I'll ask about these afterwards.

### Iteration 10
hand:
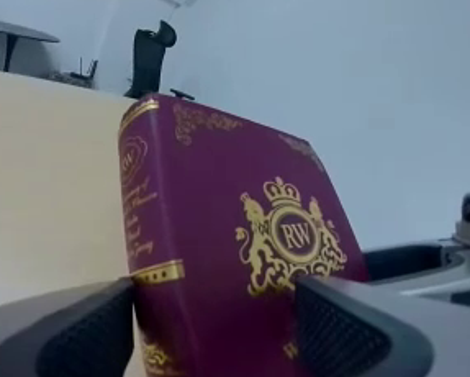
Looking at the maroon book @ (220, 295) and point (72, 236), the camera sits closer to the maroon book @ (220, 295).
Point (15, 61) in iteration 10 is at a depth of one hundred sixty-one centimetres.
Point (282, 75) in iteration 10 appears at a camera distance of one hundred fifty-two centimetres.

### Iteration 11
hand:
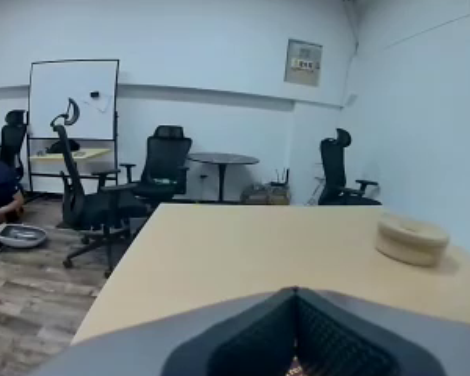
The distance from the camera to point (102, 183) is one hundred ninety-five centimetres.
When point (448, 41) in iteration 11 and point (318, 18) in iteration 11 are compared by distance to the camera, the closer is point (448, 41) in iteration 11.
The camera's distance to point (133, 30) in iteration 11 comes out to two hundred thirty-nine centimetres.
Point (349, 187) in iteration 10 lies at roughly one hundred twenty-seven centimetres from the camera.
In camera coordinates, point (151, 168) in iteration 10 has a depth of eleven centimetres.
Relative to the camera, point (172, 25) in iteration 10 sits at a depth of two hundred thirty-one centimetres.
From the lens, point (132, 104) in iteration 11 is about two hundred sixty-nine centimetres away.
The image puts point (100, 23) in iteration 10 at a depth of one hundred ninety-one centimetres.
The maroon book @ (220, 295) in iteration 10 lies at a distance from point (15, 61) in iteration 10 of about two hundred eighty-one centimetres.
